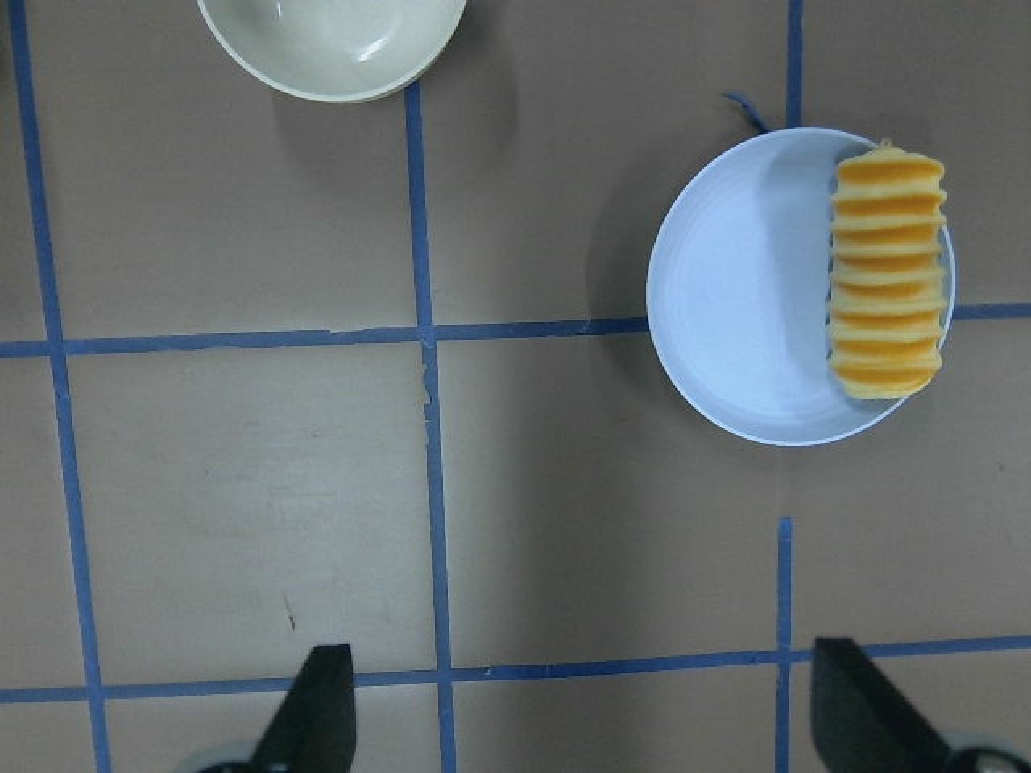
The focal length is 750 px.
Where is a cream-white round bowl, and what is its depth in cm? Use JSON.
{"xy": [316, 49], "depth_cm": 45.7}
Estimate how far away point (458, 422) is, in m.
0.504
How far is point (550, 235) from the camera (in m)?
0.490
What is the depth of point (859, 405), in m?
0.498
